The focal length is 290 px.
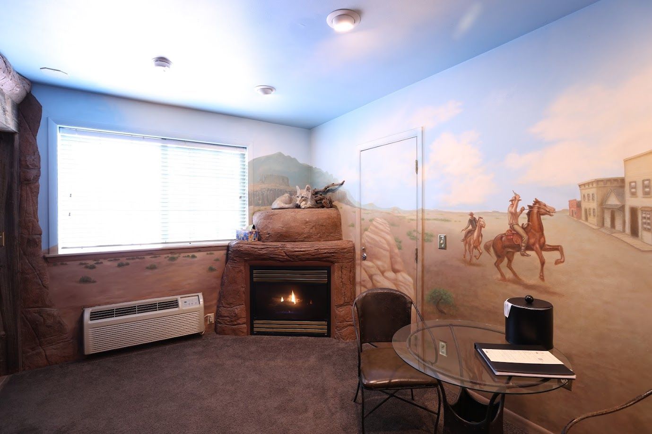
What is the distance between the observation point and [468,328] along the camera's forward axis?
76.5 inches

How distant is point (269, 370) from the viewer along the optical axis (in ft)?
8.86

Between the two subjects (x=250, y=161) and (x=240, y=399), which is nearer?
(x=240, y=399)

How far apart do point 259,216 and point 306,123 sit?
1.45 metres

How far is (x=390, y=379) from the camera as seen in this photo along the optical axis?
5.86ft

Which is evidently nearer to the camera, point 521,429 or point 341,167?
point 521,429

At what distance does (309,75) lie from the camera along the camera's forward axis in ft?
8.64

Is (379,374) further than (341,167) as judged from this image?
No

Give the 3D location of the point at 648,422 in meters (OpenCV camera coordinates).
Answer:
(1.67, 1.06, 1.53)

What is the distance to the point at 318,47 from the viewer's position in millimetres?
2184

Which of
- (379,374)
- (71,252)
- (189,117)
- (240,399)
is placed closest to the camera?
(379,374)

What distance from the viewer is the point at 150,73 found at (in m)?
2.59

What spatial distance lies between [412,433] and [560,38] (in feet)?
8.84

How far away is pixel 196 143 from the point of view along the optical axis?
3613 millimetres

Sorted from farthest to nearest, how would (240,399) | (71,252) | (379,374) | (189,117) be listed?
(189,117) > (71,252) > (240,399) > (379,374)

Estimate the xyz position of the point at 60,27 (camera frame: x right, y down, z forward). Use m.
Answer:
(-1.73, -1.24, 1.92)

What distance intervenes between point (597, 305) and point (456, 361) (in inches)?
39.2

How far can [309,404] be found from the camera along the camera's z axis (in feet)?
7.27

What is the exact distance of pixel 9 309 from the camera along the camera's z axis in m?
2.61

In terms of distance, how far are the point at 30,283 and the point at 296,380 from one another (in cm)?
257

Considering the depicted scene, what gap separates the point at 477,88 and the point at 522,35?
1.32ft

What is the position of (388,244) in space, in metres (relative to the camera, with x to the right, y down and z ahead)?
(0.66, 0.29, 3.11)

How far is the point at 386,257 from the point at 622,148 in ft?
6.50
